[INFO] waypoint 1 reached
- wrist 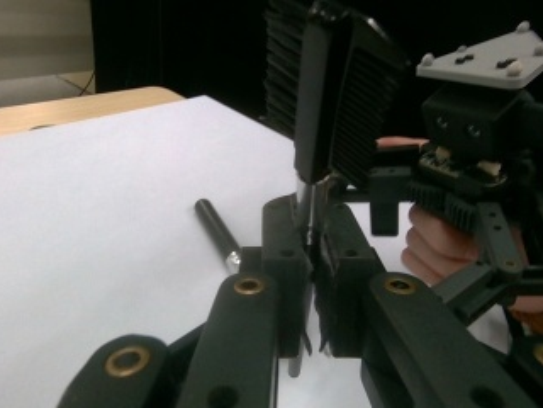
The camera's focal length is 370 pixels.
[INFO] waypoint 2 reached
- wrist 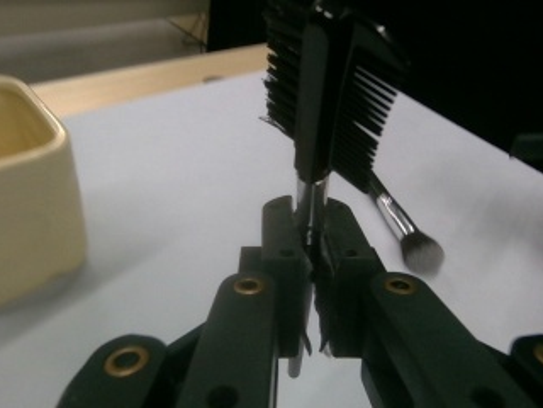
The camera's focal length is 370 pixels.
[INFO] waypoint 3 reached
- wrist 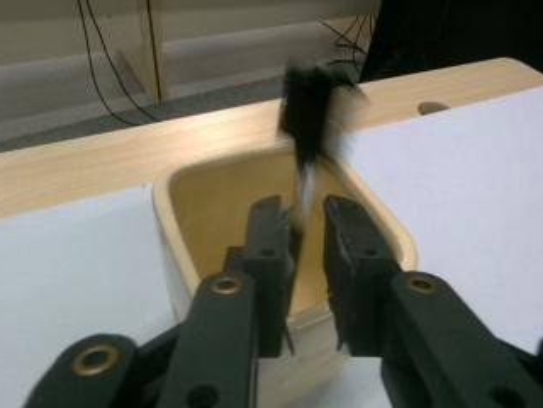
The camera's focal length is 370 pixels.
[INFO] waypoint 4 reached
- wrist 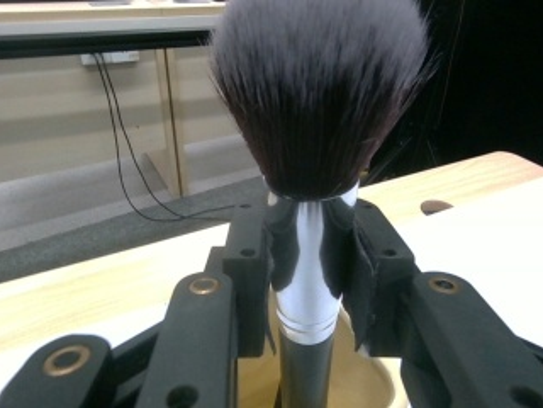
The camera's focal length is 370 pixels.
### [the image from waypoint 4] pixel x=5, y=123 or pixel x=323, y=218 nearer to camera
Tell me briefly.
Of pixel x=5, y=123 and pixel x=323, y=218, the lower depth value goes to pixel x=323, y=218.

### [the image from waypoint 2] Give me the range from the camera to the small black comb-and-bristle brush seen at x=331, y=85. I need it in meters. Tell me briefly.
The depth of the small black comb-and-bristle brush seen at x=331, y=85 is 0.070 m.

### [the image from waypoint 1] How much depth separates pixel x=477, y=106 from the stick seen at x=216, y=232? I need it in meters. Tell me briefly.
Compared with pixel x=477, y=106, the stick seen at x=216, y=232 is farther from the lens by 0.139 m.

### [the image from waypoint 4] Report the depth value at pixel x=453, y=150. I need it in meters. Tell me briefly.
Pixel x=453, y=150 is at a depth of 1.391 m.

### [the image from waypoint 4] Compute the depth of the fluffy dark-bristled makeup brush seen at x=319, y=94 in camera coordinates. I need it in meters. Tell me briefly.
The camera is separated from the fluffy dark-bristled makeup brush seen at x=319, y=94 by 0.067 m.

